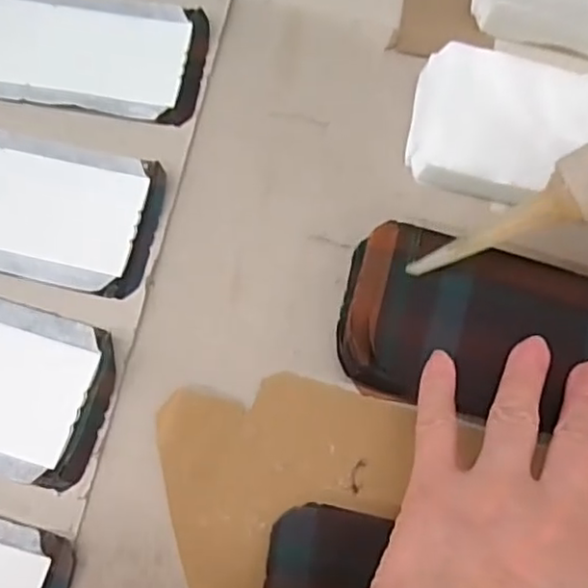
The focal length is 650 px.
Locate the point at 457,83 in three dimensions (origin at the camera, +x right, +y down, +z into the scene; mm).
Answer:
(81, -104, 333)

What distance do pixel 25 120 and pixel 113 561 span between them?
0.700 ft

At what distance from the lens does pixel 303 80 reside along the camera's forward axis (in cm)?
34.6

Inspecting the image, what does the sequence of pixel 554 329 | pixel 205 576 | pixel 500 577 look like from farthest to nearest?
pixel 554 329, pixel 205 576, pixel 500 577

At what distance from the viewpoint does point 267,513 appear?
0.27m

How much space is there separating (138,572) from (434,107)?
0.25 meters

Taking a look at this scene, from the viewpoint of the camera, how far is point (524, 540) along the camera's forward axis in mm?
201

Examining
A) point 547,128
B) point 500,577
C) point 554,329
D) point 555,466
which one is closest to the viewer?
point 500,577

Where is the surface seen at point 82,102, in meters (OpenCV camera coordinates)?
(-0.107, -0.097, 0.327)

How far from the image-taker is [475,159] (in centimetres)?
32.5

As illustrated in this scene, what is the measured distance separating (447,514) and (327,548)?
0.199ft

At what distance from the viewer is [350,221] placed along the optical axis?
321mm

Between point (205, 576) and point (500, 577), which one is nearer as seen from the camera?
point (500, 577)

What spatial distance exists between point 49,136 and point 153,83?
0.06m

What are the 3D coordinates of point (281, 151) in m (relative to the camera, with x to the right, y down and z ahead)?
(-0.007, -0.072, 0.332)

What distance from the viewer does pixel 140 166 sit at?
1.043 feet

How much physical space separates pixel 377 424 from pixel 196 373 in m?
0.08

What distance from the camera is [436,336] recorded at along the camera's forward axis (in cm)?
28.4

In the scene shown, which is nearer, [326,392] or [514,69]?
[326,392]

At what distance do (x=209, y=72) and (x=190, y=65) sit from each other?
10mm

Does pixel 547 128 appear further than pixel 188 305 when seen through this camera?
Yes

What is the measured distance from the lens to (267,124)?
1.098 ft

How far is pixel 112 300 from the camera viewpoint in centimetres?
29.3
